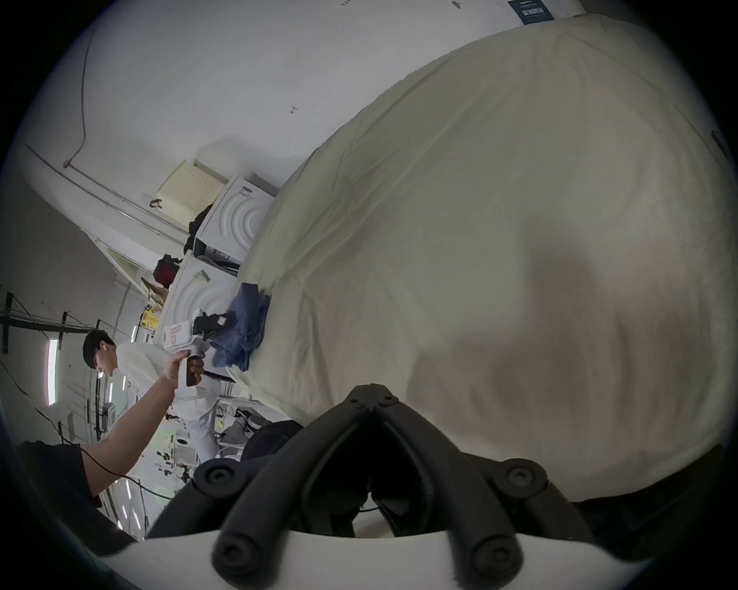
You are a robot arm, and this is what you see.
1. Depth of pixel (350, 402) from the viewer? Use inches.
~3.5 inches
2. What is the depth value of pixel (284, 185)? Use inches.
~46.6 inches
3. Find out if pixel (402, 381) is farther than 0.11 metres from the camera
yes
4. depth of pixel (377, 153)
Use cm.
~33.0 centimetres
